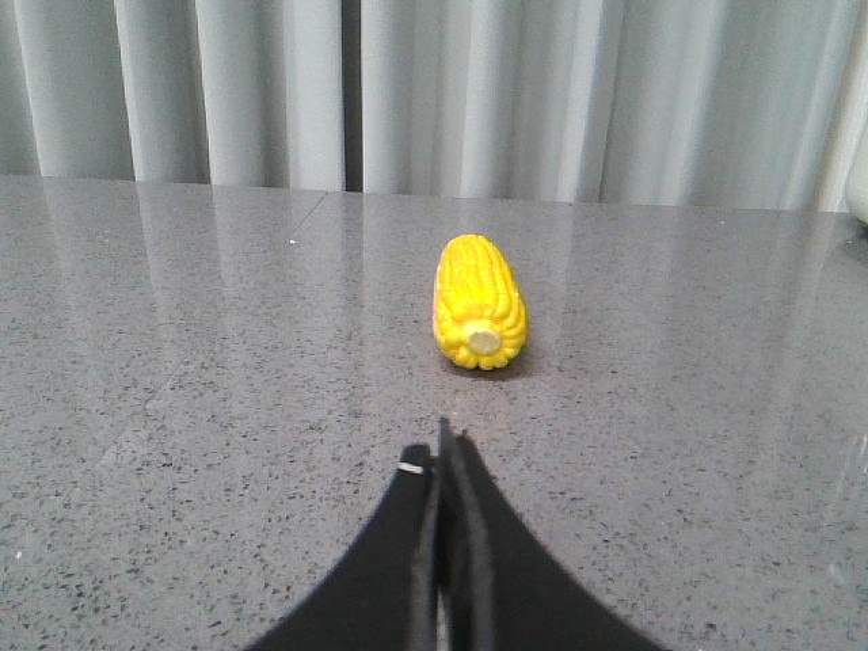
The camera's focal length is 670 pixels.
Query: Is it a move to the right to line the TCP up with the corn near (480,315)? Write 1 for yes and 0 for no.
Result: 1
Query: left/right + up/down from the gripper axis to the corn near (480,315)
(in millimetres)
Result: Right 22 millimetres, down 53 millimetres
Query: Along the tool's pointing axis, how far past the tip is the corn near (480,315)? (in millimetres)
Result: About 225 millimetres
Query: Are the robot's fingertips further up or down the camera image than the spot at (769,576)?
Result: Up
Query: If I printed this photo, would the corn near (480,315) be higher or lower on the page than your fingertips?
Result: Higher
